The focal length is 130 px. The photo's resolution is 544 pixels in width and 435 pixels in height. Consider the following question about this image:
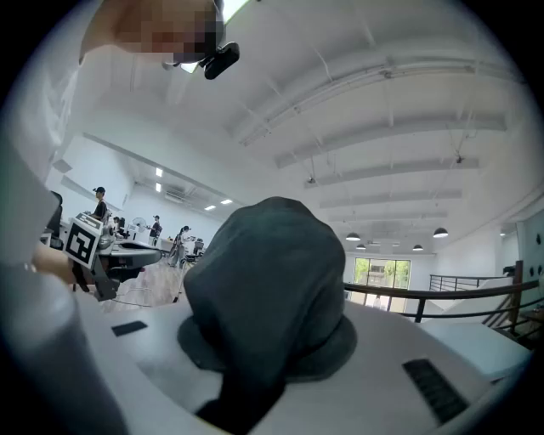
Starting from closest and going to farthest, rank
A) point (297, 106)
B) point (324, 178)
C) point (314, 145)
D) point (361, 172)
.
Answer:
point (297, 106)
point (314, 145)
point (361, 172)
point (324, 178)

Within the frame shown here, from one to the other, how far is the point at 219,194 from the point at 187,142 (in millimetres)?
1156

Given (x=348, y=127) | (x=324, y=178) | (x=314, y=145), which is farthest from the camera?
(x=324, y=178)

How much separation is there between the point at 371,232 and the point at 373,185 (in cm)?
339.5

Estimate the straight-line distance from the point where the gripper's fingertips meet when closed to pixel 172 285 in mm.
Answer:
3448

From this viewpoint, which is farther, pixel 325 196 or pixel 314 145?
pixel 325 196

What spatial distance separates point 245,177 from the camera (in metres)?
2.855

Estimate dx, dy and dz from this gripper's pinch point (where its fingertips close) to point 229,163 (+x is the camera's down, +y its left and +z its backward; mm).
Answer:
(-1287, 883, -2393)

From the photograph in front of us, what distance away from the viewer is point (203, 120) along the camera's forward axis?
1.908 meters

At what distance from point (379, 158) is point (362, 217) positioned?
326.8 cm

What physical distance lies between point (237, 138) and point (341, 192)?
375.2cm

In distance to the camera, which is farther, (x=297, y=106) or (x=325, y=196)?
(x=325, y=196)

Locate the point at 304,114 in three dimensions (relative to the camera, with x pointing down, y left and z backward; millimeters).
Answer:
(-1919, -590, -1859)

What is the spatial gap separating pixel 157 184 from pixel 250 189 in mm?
4342

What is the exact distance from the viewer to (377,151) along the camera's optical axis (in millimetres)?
2230

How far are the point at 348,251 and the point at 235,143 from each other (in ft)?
24.524

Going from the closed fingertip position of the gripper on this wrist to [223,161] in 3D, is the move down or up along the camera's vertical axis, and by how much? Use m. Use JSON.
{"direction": "up", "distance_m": 1.302}

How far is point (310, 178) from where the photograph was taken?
2.662m

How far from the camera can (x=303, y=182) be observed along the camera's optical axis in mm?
4164

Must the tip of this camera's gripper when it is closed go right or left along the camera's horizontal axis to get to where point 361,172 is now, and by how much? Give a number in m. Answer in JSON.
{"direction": "right", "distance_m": 2.539}

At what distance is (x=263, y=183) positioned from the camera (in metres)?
3.299

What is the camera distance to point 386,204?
3.862m

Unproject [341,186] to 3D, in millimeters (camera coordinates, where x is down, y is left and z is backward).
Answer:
(-1179, -2299, -3867)

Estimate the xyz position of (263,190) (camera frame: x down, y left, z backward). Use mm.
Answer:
(-824, 197, -3310)

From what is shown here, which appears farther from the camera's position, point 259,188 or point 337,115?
point 259,188

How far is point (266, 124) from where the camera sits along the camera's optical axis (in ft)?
5.913

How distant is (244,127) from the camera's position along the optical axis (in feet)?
6.917
